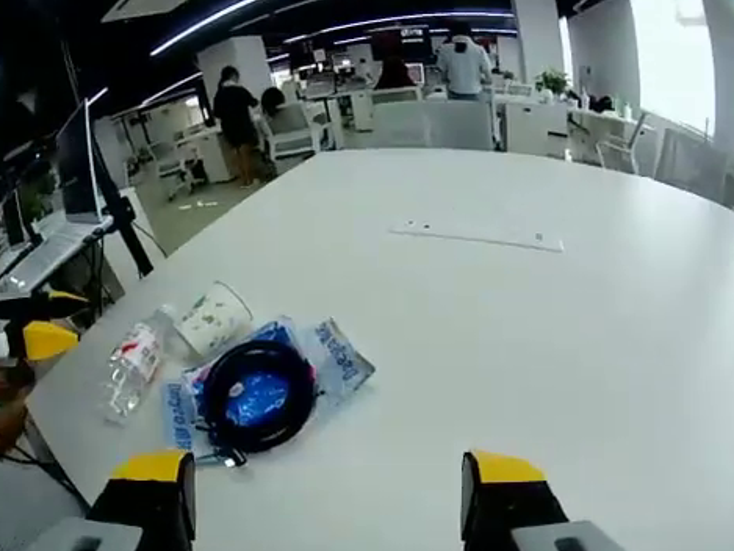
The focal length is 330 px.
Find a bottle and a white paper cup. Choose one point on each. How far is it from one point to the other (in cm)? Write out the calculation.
Bottle: pixel (135, 360), depth ≈ 34.8 cm
White paper cup: pixel (218, 318), depth ≈ 37.4 cm
Gap in the image plane ≈ 11.4 cm
Depth gap = 37.4 - 34.8 = 2.6 cm
Straight-line distance = sqrt(gap in the image plane^2 + depth gap^2) = sqrt(11.4^2 + 2.6^2) = 11.7 cm
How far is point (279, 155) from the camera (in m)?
2.921
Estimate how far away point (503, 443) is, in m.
0.232
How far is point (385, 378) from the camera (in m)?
0.319
